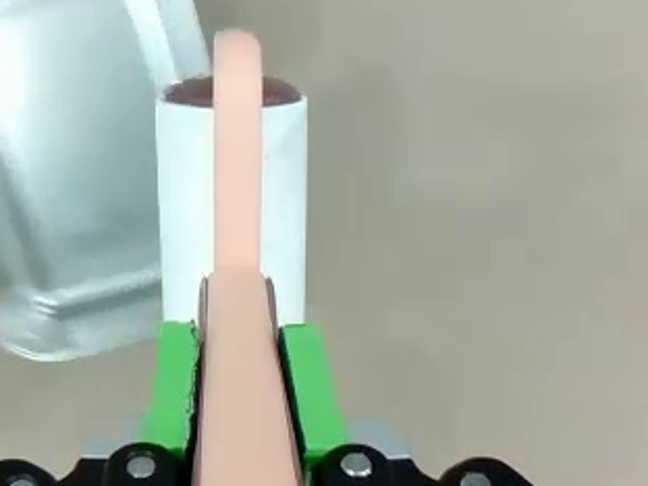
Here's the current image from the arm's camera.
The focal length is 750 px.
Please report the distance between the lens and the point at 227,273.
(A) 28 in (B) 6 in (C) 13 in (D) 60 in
B
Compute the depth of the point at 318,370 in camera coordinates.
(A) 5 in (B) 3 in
A
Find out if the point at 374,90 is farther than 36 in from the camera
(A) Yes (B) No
B
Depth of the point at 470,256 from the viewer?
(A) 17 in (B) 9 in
A
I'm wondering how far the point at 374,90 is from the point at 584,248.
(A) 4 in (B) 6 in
B
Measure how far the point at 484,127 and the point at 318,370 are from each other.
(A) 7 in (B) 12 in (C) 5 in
B
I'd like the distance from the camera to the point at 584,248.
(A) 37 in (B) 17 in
B
